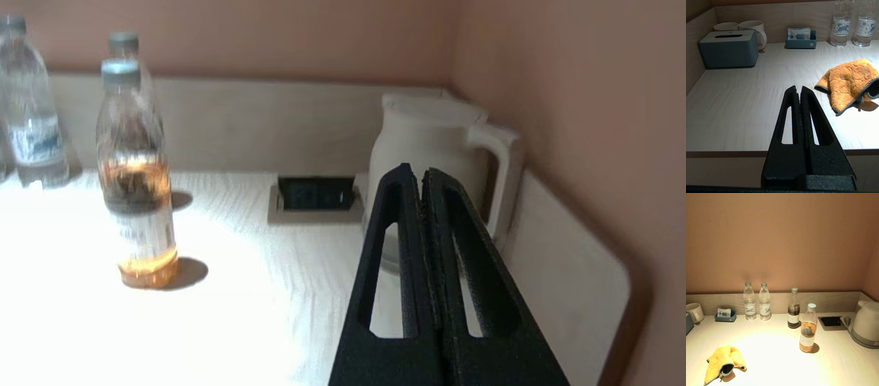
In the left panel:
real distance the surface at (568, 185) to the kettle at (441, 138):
13.5 centimetres.
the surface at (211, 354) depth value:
46.9 centimetres.
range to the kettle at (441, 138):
51.6 centimetres.
